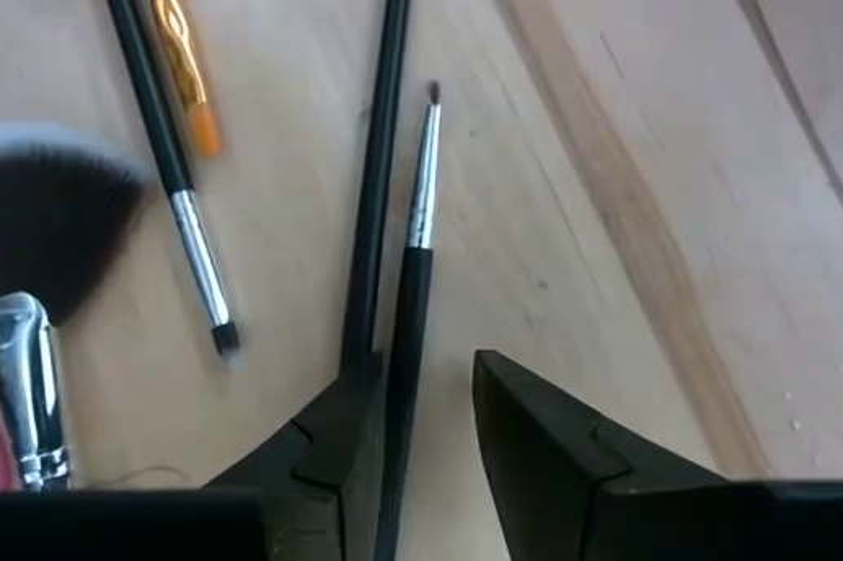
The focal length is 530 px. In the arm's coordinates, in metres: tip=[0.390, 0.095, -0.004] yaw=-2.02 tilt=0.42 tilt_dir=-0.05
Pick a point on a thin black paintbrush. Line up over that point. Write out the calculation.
Thin black paintbrush: at (414, 278)
Spot straight below the gripper: (441, 376)
Gap right in the picture: about -0.005 m
Gap up in the picture: about 0.021 m
Picture right, in the arm's axes = (cos(yaw), sin(yaw)) = (cos(-2.02), sin(-2.02)) = (-0.434, -0.901)
Picture up, in the arm's axes = (-sin(yaw), cos(yaw)) = (0.901, -0.434)
Move = gap right * picture right + gap up * picture up = -0.005 * (-0.434, -0.901) + 0.021 * (0.901, -0.434) = (0.021, -0.005) m
Goal = tip + move = (0.390, 0.095) + (0.021, -0.005) = (0.411, 0.090) m
Distance to move = sqrt(0.021^2 + (-0.005)^2) = 0.022 m
Lined up before the move (within 0.02 m)? 0.022 >= 0.02, so no
